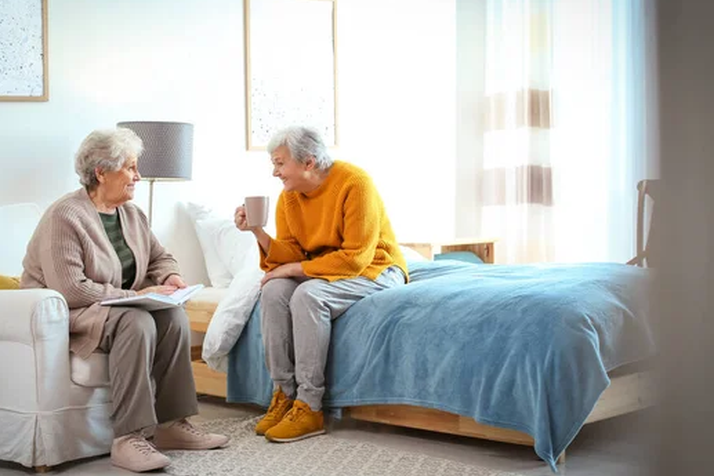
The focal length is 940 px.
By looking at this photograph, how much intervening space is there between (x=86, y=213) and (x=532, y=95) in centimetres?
322

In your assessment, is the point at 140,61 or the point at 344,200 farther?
the point at 140,61

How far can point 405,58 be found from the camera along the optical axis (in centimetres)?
540

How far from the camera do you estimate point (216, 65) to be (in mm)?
4629

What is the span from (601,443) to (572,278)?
537mm

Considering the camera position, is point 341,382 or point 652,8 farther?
point 341,382

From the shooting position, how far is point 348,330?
3161 millimetres

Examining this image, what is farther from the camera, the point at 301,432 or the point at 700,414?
the point at 301,432

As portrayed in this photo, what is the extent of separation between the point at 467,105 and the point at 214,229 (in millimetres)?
2145

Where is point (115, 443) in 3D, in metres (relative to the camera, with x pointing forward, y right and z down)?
(2.81, -0.72, 0.62)

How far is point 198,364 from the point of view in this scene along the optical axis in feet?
12.6

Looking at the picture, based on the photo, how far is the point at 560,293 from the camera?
9.09ft

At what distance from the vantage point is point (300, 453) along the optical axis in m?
2.89

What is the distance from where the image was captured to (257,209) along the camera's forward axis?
3.09 metres

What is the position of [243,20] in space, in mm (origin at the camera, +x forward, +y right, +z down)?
(4716, -569, -1096)

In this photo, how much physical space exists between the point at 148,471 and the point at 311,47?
2796 mm

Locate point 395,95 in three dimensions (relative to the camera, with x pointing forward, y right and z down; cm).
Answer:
(536, 22, -81)

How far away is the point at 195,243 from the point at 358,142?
118cm

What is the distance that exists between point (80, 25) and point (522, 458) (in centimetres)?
272

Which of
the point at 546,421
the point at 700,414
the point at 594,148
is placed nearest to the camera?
the point at 700,414

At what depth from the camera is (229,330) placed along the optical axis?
3.45 metres

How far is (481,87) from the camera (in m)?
5.82

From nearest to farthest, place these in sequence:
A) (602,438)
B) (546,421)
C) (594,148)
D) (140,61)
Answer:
(546,421) < (602,438) < (140,61) < (594,148)
